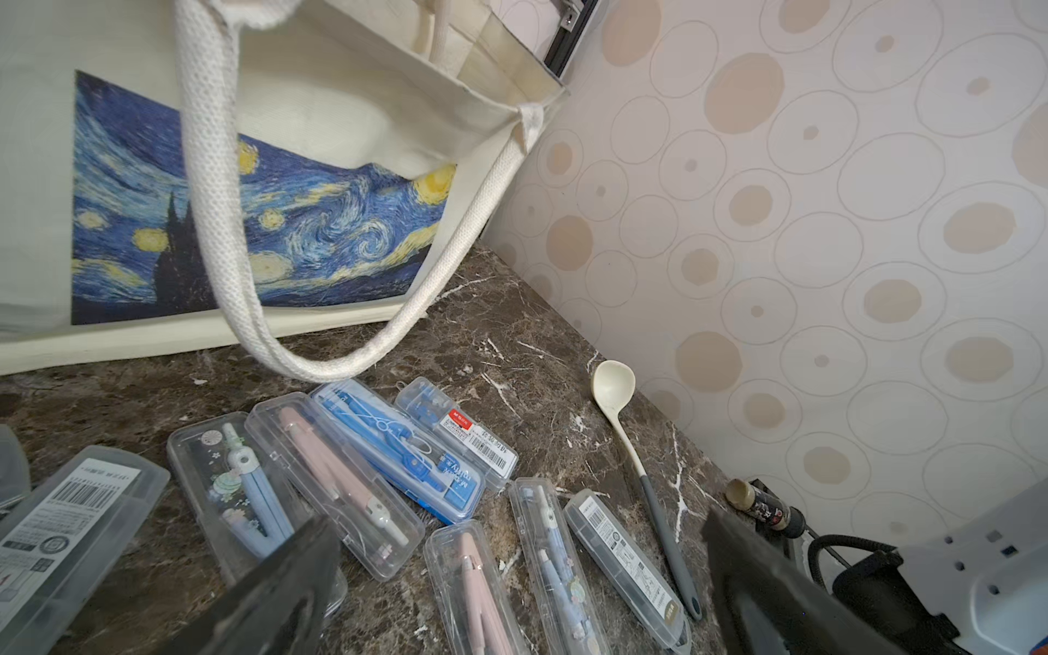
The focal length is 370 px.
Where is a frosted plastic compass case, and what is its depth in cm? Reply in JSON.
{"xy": [347, 492], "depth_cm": 24.7}
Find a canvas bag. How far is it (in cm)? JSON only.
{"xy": [340, 69], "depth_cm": 17.9}
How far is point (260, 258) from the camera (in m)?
0.223
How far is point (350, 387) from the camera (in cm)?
31.3
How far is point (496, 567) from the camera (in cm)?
26.7
